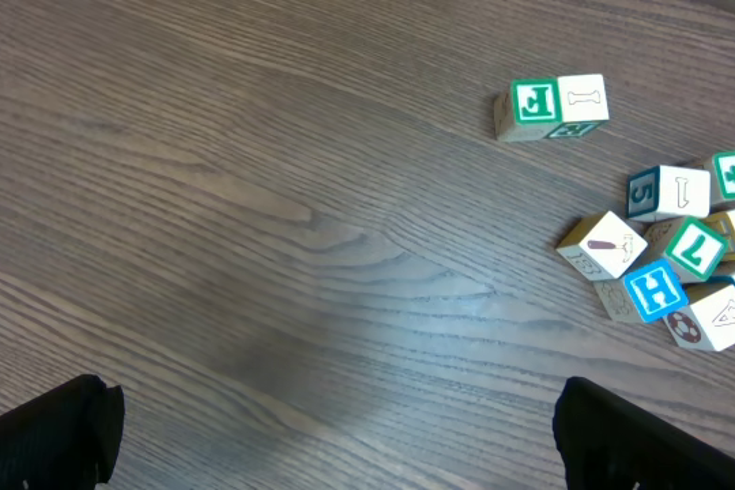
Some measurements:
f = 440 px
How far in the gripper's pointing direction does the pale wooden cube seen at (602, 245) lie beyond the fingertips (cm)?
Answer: roughly 16.8 cm
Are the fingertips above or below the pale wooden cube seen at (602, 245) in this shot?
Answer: below
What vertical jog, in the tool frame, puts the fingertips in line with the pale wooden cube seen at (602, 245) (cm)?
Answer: down 4.4 cm
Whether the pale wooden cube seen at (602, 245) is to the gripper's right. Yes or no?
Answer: yes
